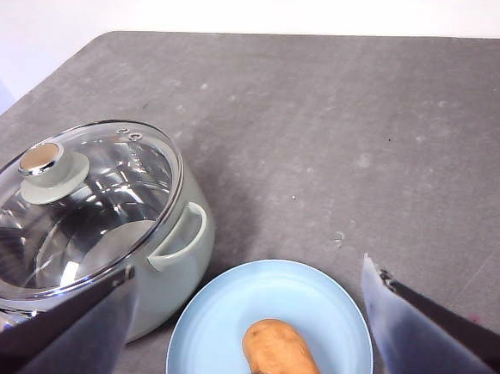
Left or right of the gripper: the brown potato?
Right

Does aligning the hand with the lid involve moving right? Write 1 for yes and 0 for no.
0

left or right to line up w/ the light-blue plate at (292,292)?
Right

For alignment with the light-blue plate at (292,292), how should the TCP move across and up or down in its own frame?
Right 4.5 cm and down 17.5 cm

